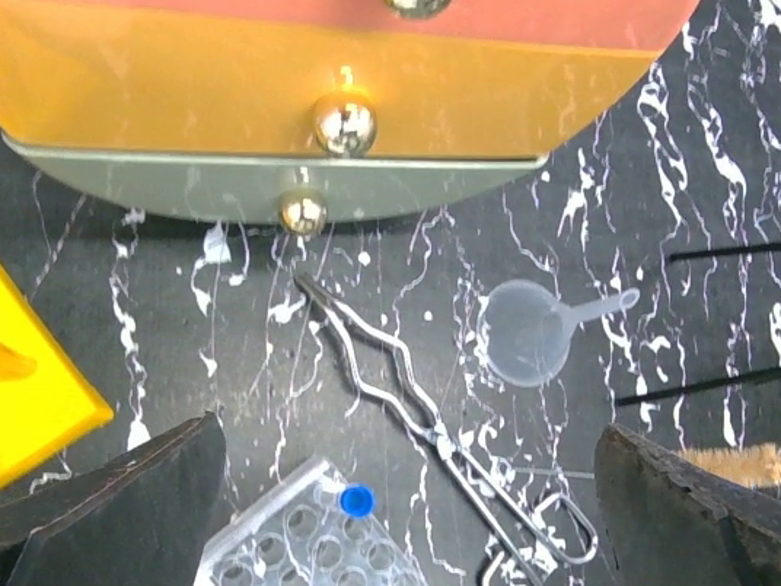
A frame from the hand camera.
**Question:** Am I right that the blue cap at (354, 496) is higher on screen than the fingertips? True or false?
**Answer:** False.

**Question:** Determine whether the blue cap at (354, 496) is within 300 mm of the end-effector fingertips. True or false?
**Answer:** True.

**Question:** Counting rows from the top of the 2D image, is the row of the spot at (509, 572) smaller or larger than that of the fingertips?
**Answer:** Larger.

